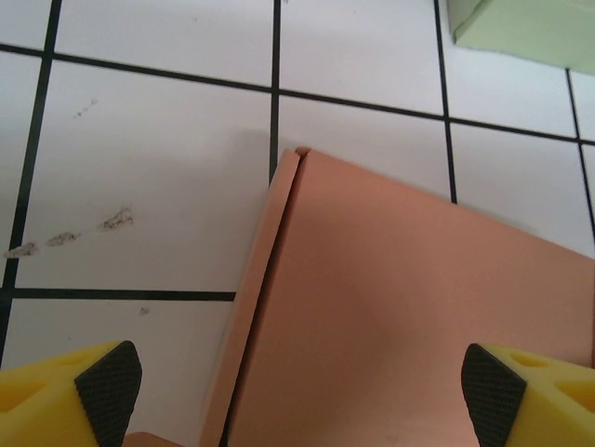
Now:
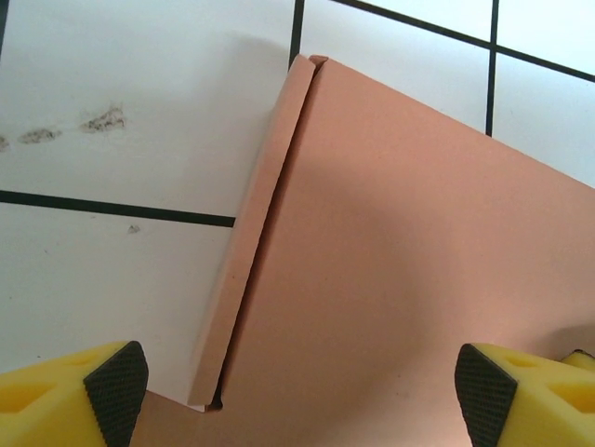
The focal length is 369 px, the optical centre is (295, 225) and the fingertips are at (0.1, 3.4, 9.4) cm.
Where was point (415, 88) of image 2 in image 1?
[382, 163]
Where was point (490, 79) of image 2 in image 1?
[448, 148]
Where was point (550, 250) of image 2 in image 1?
[515, 299]
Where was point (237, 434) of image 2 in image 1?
out of view
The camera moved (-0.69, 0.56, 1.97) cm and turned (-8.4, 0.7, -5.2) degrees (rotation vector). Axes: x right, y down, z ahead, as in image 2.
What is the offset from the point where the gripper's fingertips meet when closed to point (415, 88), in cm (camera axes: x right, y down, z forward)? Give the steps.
In image 1: (382, 163)
Lens distortion: small
Corrected for the turn = (382, 163) rotated by (8.4, -0.7, 5.2) degrees = (388, 114)
Shift in x = 388 - 415 = -27 px
Pixels from centre = 388 - 295 = 93 px
Depth = (focal length * move right - pixels from centre * move ahead) / shift = (369 * (-0.69) - 93 * 1.97) / (-27) = (-254.61 - 183.21) / (-27) = -437.82 / (-27) = 16.2 cm
Right of the camera = (x - centre x) * depth / focal length = (415 - 295) * 16.2 / 369 = 5.3 cm
Down from the camera = (y - centre y) * depth / focal length = (88 - 225) * 16.2 / 369 = -6.0 cm
From the fingertips = (right, down, depth) - fingertips = (5.3, -6.0, 16.2) - (0.1, 3.4, 9.4) = (5.2, -9.4, 6.8) cm
If I closed now, would that point be between the fingertips? no
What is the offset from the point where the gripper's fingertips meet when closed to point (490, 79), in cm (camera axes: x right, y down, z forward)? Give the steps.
In image 1: (448, 148)
Lens distortion: small
Corrected for the turn = (448, 148) rotated by (8.4, -0.7, 5.2) degrees = (458, 105)
Shift in x = 458 - 490 = -32 px
Pixels from centre = 458 - 295 = 163 px
Depth = (focal length * move right - pixels from centre * move ahead) / shift = (369 * (-0.69) - 163 * 1.97) / (-32) = (-254.61 - 321.11) / (-32) = -575.72 / (-32) = 18.0 cm
Right of the camera = (x - centre x) * depth / focal length = (490 - 295) * 18.0 / 369 = 9.5 cm
Down from the camera = (y - centre y) * depth / focal length = (79 - 225) * 18.0 / 369 = -7.1 cm
From the fingertips = (right, down, depth) - fingertips = (9.5, -7.1, 18.0) - (0.1, 3.4, 9.4) = (9.4, -10.5, 8.6) cm
If I closed now, would that point be between the fingertips? no
